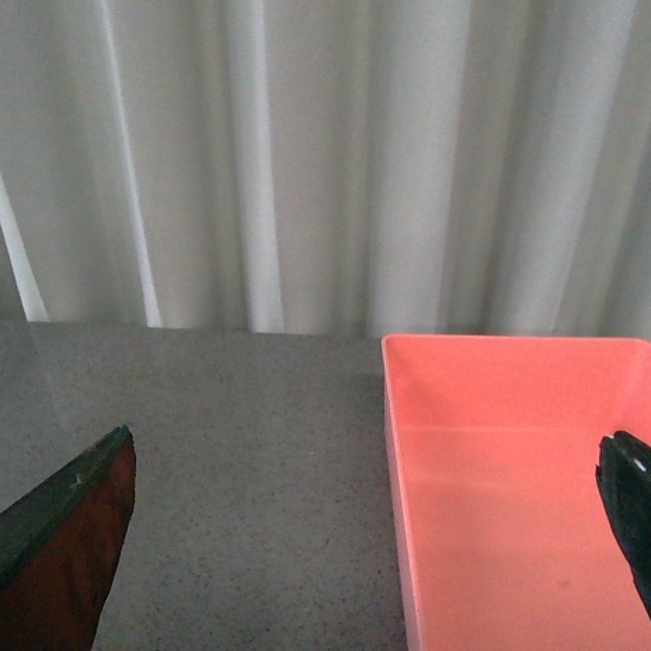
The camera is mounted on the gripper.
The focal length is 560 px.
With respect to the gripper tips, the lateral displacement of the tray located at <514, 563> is 0.143 meters to the right.
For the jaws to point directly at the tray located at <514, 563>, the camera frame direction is down.
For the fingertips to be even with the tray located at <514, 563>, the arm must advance 0.196 meters.
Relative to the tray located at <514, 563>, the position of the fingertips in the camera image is higher.
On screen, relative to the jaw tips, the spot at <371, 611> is lower.
